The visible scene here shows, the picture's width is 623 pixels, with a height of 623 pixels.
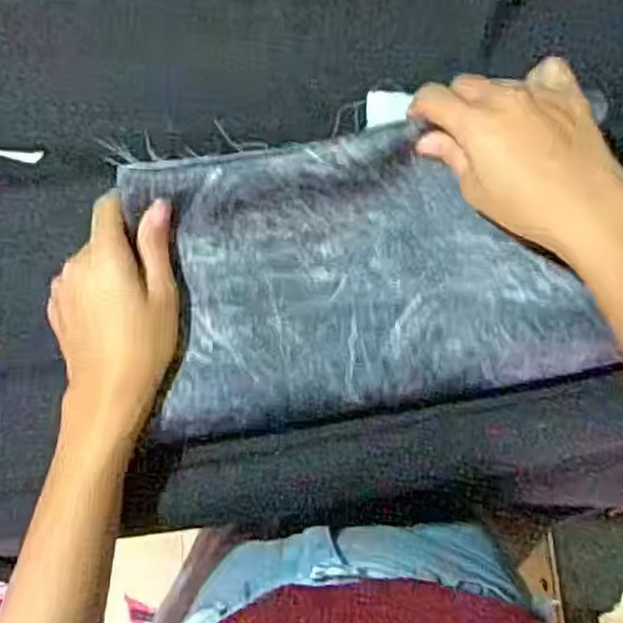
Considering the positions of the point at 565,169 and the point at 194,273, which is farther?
the point at 194,273

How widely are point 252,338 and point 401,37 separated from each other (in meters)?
0.249

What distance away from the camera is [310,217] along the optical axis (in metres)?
0.450

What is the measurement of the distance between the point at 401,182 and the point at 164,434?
206 millimetres

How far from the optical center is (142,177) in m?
0.429

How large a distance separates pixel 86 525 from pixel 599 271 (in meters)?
0.302

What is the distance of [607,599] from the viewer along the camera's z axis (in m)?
0.675

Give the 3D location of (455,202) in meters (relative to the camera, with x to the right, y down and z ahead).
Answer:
(0.086, -0.065, 0.445)

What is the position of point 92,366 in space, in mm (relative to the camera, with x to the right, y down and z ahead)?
(-121, 30, 412)

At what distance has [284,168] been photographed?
0.431 meters

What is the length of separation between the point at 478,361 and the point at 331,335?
3.44 inches

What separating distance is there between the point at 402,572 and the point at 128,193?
280mm

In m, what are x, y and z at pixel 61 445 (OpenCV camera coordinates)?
(-0.139, 0.075, 0.415)

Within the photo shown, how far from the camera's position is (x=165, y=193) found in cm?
42.8

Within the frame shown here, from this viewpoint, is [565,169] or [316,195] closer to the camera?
[565,169]

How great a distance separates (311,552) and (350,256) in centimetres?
19.1

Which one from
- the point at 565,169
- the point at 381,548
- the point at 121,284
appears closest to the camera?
the point at 565,169

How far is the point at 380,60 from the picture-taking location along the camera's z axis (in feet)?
1.741

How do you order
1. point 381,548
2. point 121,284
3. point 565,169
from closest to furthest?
point 565,169, point 121,284, point 381,548

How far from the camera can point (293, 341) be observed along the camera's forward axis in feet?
1.439

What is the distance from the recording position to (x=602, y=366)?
0.445m

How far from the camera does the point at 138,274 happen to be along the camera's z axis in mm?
423

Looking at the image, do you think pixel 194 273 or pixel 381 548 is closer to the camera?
pixel 194 273
